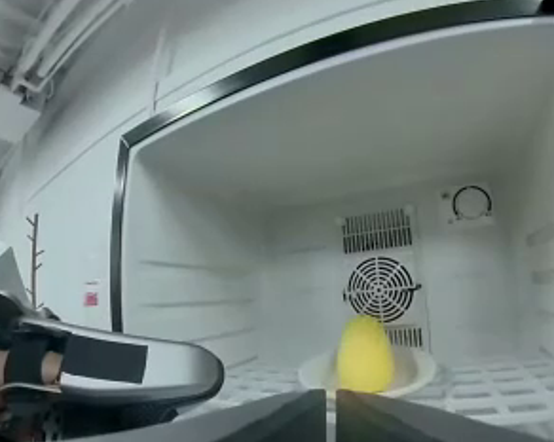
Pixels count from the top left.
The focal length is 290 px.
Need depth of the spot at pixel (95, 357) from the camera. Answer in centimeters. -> 10.8 centimeters
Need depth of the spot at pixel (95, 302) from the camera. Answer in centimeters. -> 109.4 centimeters
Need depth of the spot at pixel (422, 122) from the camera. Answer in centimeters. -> 20.2 centimeters
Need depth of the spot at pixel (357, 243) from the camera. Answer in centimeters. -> 32.9 centimeters
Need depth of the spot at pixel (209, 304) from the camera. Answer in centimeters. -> 30.4 centimeters
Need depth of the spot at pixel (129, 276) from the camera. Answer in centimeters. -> 23.6 centimeters
